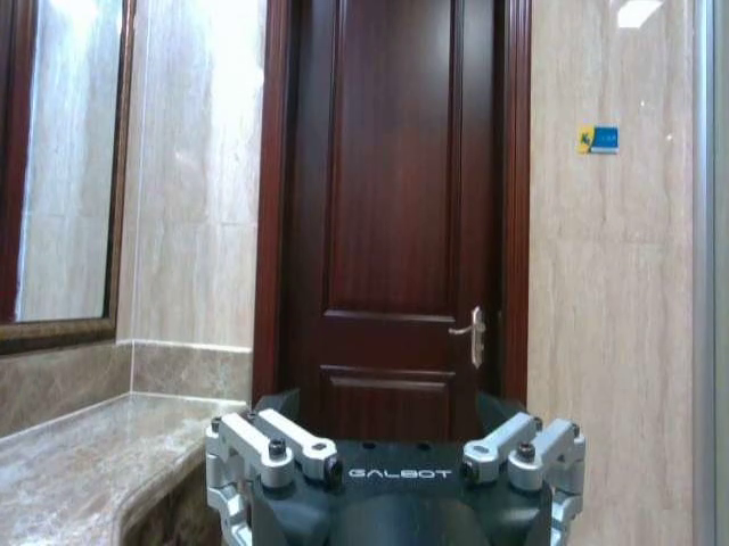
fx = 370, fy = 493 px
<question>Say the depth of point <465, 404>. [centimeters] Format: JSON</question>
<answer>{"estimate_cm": 120.4}</answer>
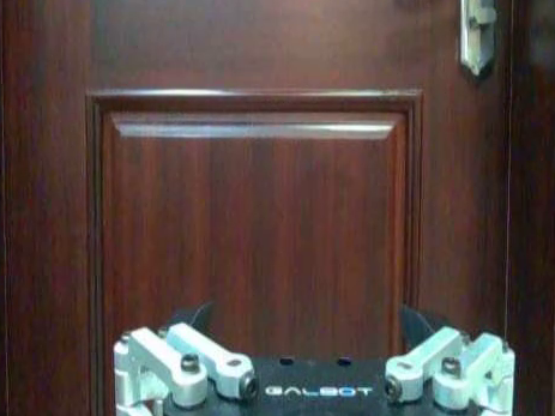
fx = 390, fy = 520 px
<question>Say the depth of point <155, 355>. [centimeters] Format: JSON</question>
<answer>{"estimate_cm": 14.7}</answer>
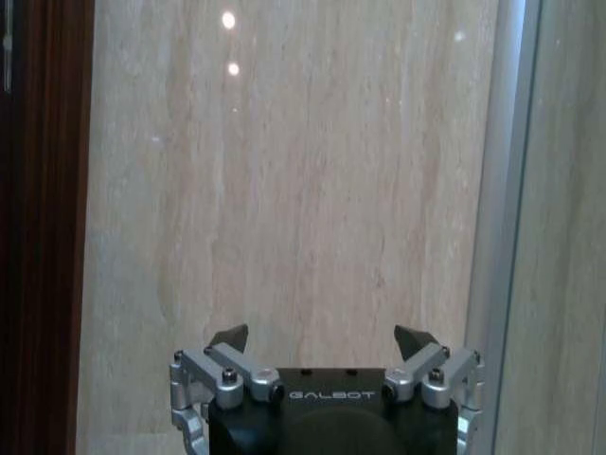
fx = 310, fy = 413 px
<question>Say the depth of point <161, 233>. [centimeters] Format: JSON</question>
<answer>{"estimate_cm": 35.7}</answer>
